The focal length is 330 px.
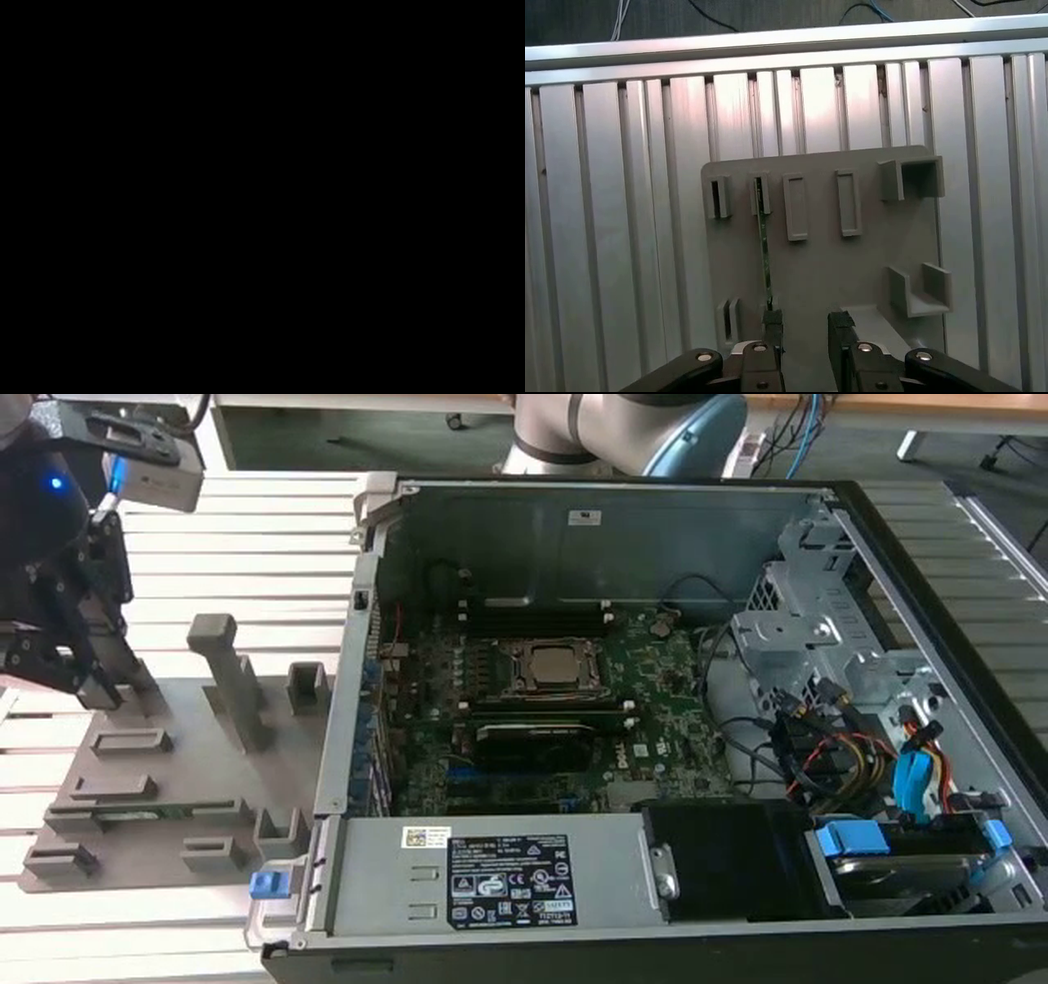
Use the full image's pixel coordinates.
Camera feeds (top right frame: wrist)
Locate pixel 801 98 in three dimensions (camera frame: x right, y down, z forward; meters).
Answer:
(0.015, -0.095, 0.301)

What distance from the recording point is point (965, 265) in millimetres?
301

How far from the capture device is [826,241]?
291 mm

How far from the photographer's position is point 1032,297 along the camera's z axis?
302 mm

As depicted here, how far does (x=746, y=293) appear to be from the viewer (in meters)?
0.29

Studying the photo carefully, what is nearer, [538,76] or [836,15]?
[538,76]

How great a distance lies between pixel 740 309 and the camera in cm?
29.2

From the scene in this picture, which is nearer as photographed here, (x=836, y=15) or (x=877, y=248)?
(x=877, y=248)

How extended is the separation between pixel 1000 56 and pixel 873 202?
184 mm

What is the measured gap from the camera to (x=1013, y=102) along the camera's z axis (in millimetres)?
305

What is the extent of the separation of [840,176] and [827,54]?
11.4 centimetres

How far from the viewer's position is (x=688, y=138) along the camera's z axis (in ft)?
0.97

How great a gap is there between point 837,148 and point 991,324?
0.22 meters

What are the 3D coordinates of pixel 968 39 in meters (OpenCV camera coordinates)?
(0.172, -0.151, 0.300)

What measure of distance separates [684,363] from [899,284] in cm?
20.9

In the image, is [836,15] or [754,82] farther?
[836,15]

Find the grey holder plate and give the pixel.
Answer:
(868, 271)

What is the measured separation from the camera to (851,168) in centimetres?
29.1
